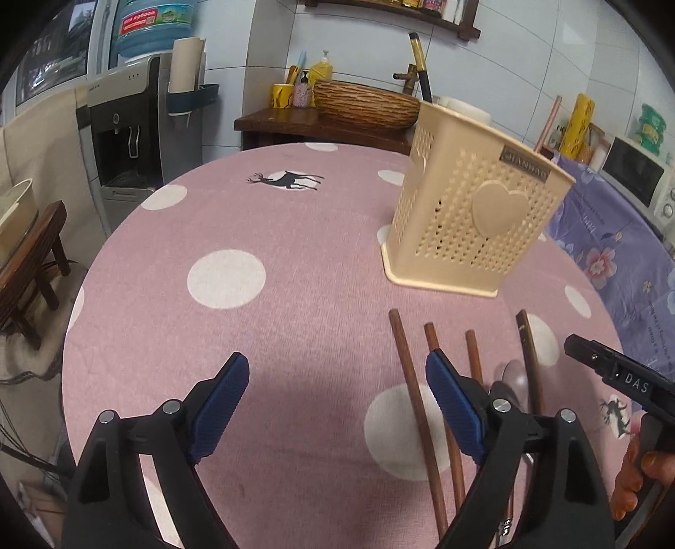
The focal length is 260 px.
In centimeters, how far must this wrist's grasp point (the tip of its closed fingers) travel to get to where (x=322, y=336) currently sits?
5.3

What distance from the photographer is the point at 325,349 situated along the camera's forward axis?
17.6cm

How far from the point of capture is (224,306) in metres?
0.185

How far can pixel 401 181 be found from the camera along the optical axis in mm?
417

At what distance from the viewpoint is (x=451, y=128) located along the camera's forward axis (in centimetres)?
12.9

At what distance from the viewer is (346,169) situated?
41.1cm

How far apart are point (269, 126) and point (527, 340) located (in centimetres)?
79.6

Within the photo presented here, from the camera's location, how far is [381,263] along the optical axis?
0.250 meters

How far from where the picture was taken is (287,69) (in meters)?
0.823

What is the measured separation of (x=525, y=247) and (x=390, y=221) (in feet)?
0.542

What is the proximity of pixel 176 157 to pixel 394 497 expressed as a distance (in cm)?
92.1

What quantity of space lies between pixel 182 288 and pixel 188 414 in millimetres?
152

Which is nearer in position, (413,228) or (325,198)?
(413,228)

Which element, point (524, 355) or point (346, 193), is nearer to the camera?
point (524, 355)

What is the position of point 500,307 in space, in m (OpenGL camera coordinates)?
(0.173, -0.026, -0.237)

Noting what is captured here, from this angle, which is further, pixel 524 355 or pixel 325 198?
pixel 325 198

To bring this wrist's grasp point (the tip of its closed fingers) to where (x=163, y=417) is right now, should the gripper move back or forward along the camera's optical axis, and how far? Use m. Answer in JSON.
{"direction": "back", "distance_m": 0.072}

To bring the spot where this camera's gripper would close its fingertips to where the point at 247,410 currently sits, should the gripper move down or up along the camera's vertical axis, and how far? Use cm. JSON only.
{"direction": "down", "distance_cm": 4.2}

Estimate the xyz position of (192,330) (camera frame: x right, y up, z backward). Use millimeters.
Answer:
(-105, -34, -164)

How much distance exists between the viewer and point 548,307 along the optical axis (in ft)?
0.832

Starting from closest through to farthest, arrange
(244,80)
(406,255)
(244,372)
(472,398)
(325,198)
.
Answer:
1. (472,398)
2. (244,372)
3. (406,255)
4. (325,198)
5. (244,80)

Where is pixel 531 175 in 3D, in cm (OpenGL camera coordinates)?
(14.5, 8.1, -14.1)

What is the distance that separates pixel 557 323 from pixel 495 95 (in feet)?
3.771

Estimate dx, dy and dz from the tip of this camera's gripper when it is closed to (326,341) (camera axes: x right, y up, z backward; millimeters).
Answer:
(-8, -6, -50)

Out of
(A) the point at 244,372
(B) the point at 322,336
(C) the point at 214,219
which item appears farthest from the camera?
(C) the point at 214,219

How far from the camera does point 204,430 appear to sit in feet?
0.210

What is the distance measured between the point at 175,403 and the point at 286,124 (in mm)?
777
